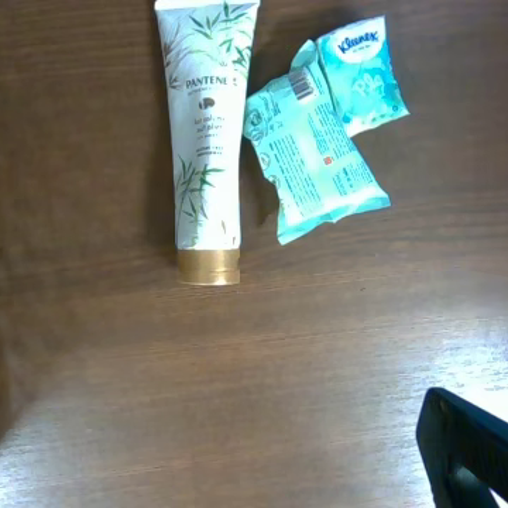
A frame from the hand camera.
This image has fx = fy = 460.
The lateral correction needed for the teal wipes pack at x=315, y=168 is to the right.
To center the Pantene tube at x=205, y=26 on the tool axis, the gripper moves 7 mm to the right and 75 mm up.
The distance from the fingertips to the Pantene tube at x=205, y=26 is 305 mm.
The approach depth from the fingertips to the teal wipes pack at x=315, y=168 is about 250 mm.
